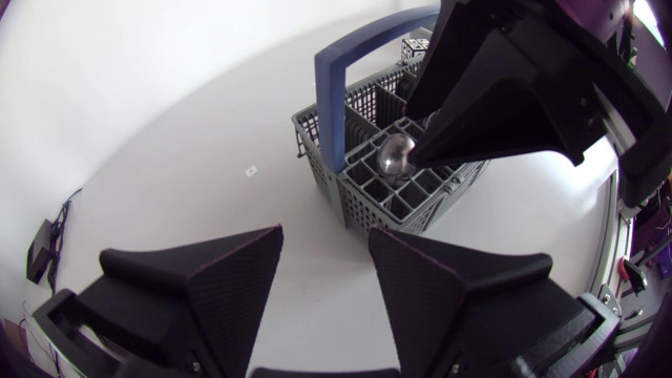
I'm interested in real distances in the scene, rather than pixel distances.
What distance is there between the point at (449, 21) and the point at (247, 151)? around 35.0 cm
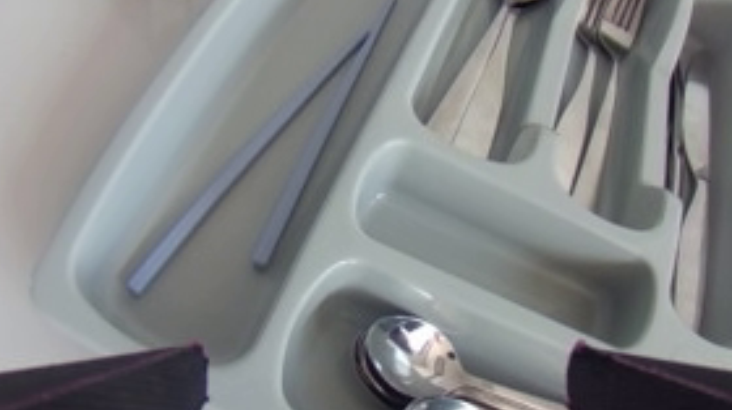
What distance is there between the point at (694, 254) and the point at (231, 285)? around 23.6 cm
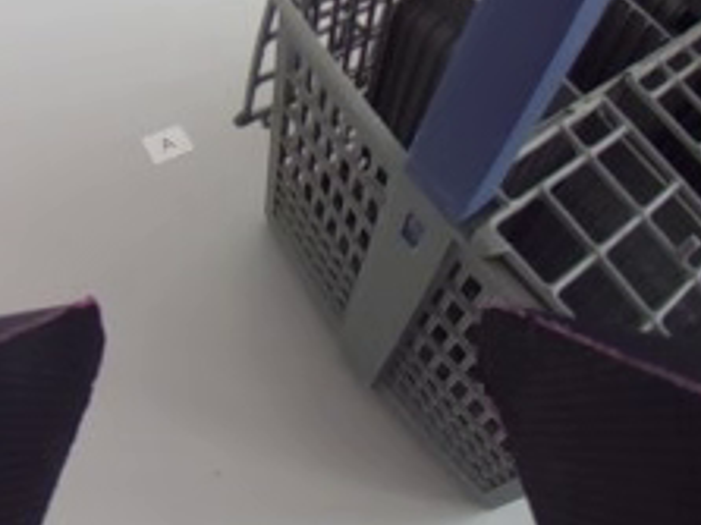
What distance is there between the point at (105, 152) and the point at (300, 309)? around 10.5 cm
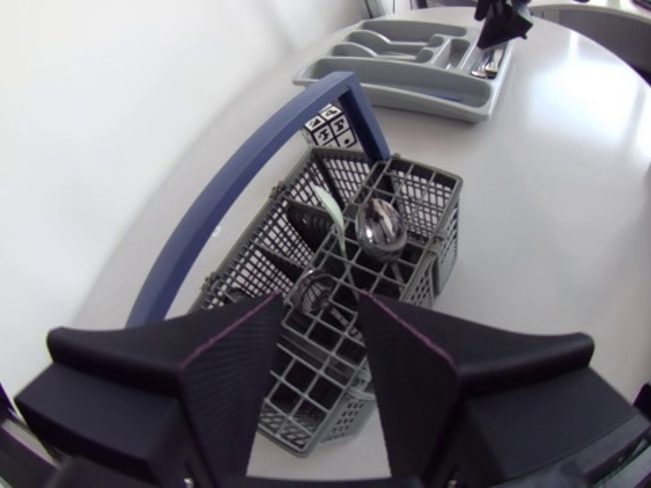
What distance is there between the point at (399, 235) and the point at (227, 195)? around 10.6 cm
